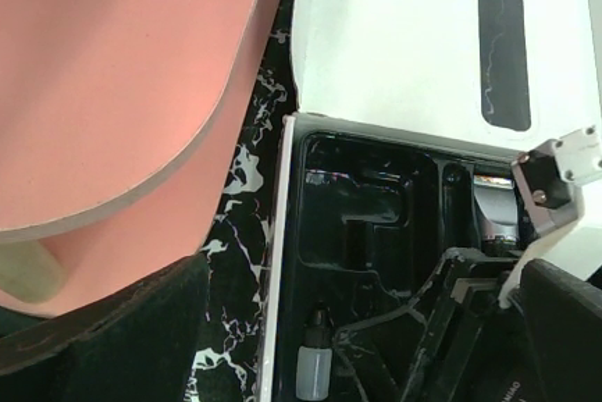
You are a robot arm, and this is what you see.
would 1.2 inches of forward travel leave the gripper short of the bottle at (314, 355)
Write 1 for yes and 0 for no.
Answer:
1
My fingers vs the bottle at (314, 355): how far apart, left to right? Use a full sentence.
Answer:
The TCP must translate sideways to align with the bottle at (314, 355), by 1.3 inches to the left.
